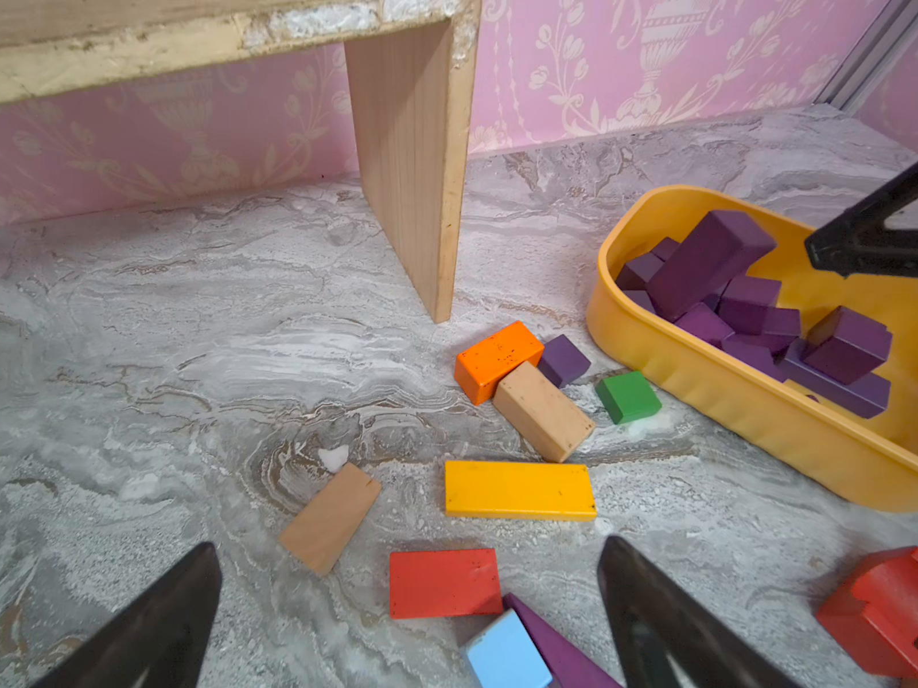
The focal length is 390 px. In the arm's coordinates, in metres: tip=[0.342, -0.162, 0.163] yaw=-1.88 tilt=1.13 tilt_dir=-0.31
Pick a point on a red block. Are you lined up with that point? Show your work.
Red block: pixel (445, 583)
Where the gripper would land, going straight down: (407, 611)
Offset right in the image ≈ 0.020 m
Offset up in the image ≈ 0.012 m
Image right, in the arm's axes = (cos(yaw), sin(yaw)) = (cos(-1.88), sin(-1.88)) = (-0.304, -0.953)
Image up, in the arm's axes = (-sin(yaw), cos(yaw)) = (0.953, -0.304)
Move = offset right × image right + offset up × image up = 0.020 × (-0.304, -0.953) + 0.012 × (0.953, -0.304) = (0.005, -0.023) m
Target = tip + move = (0.342, -0.162) + (0.005, -0.023) = (0.347, -0.185) m
Length of the move = √(0.005² + (-0.023)²) = 0.024 m
Lined up (within 0.02 m)? 0.024 ≥ 0.02, so no
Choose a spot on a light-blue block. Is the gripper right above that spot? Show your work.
Light-blue block: pixel (506, 658)
Where the gripper would land, going straight down: (407, 611)
Offset right in the image ≈ 0.046 m
Offset up in the image ≈ -0.019 m
Image right, in the arm's axes = (cos(yaw), sin(yaw)) = (cos(-1.88), sin(-1.88)) = (-0.304, -0.953)
Image up, in the arm's axes = (-sin(yaw), cos(yaw)) = (0.953, -0.304)
Move = offset right × image right + offset up × image up = 0.046 × (-0.304, -0.953) + (-0.019) × (0.953, -0.304) = (-0.032, -0.038) m
Target = tip + move = (0.342, -0.162) + (-0.032, -0.038) = (0.310, -0.200) m
Length of the move = √((-0.032)² + (-0.038)²) = 0.050 m
Lined up (within 0.02 m)? 0.050 ≥ 0.02, so no
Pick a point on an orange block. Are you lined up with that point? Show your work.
Orange block: pixel (497, 358)
Where the gripper would land, going straight down: (407, 611)
Offset right in the image ≈ 0.062 m
Offset up in the image ≈ 0.141 m
Image right, in the arm's axes = (cos(yaw), sin(yaw)) = (cos(-1.88), sin(-1.88)) = (-0.304, -0.953)
Image up, in the arm's axes = (-sin(yaw), cos(yaw)) = (0.953, -0.304)
Move = offset right × image right + offset up × image up = 0.062 × (-0.304, -0.953) + 0.141 × (0.953, -0.304) = (0.116, -0.102) m
Target = tip + move = (0.342, -0.162) + (0.116, -0.102) = (0.458, -0.264) m
Length of the move = √(0.116² + (-0.102)²) = 0.154 m
Lined up (within 0.02 m)? 0.154 ≥ 0.02, so no
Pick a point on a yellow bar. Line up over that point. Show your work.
Yellow bar: pixel (520, 489)
Where the gripper would land, going straight down: (407, 611)
Offset right in the image ≈ 0.068 m
Offset up in the image ≈ 0.059 m
Image right, in the arm's axes = (cos(yaw), sin(yaw)) = (cos(-1.88), sin(-1.88)) = (-0.304, -0.953)
Image up, in the arm's axes = (-sin(yaw), cos(yaw)) = (0.953, -0.304)
Move = offset right × image right + offset up × image up = 0.068 × (-0.304, -0.953) + 0.059 × (0.953, -0.304) = (0.036, -0.083) m
Target = tip + move = (0.342, -0.162) + (0.036, -0.083) = (0.378, -0.245) m
Length of the move = √(0.036² + (-0.083)²) = 0.090 m
Lined up before moving (within 0.02 m)? 0.090 ≥ 0.02, so no
